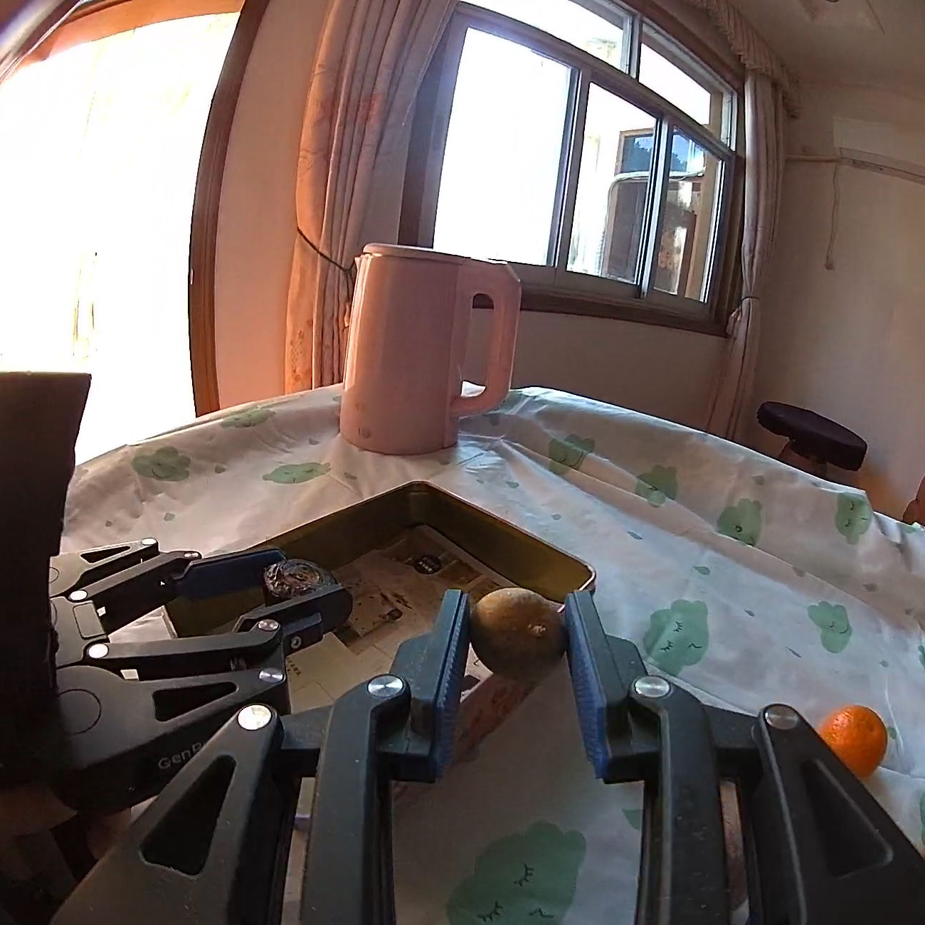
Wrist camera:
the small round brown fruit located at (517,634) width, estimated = 2.6 cm
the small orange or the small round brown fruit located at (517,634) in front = the small round brown fruit
